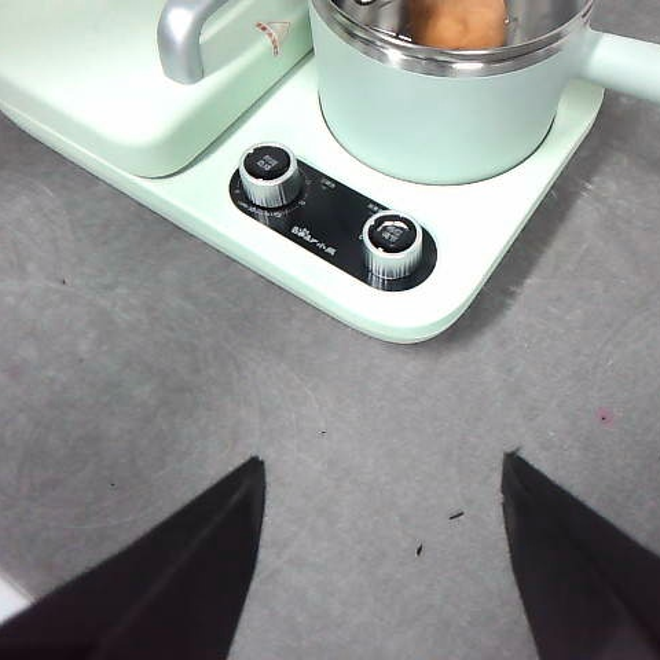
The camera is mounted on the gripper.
[request] How far forward along the approach axis does the pot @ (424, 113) sit relative to the gripper's fingertips?
[reply] 239 mm
[request] Find: distance between gripper tips and the orange-brown potato.
[reply] 283 mm
[request] would 160 mm of forward travel leave the gripper short of the lid @ (79, 65)
Answer yes or no.
[reply] Yes
[request] Is the target, the lid @ (79, 65), left or right of where the fingers are?
[reply] Left
[request] I need to center on the pot. Shift left or right?
[reply] Right
